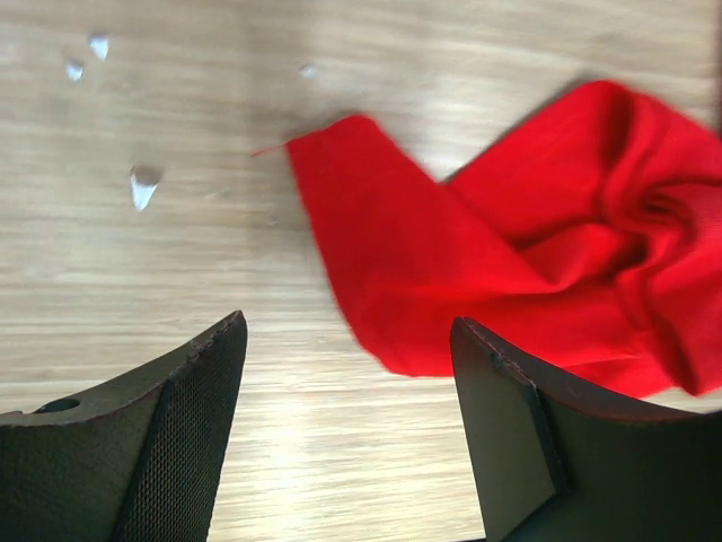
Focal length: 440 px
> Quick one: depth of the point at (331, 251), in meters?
0.170 meters
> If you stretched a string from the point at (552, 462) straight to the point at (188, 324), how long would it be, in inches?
5.8 inches
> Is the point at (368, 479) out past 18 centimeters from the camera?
yes
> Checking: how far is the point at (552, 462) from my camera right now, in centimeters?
7.8 centimeters
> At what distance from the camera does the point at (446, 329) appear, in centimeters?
17.1 centimeters
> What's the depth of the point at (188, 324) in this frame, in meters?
0.181 meters
